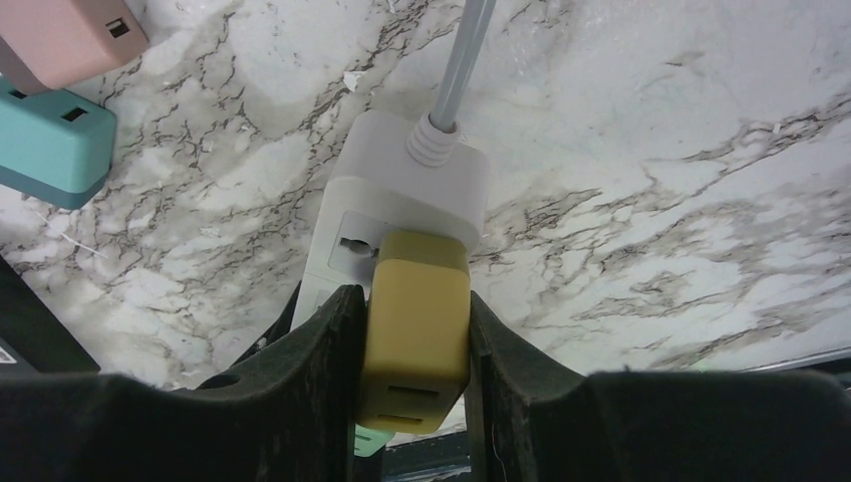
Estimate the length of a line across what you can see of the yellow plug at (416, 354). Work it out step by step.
Real size ≈ 5.8 cm
Opposite edges: (408, 431), (430, 235)
Size in the image = √((430 − 408)² + (431 − 235)²) = 197 px
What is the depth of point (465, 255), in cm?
13.2
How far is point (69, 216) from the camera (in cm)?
23.6
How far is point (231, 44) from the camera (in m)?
0.17
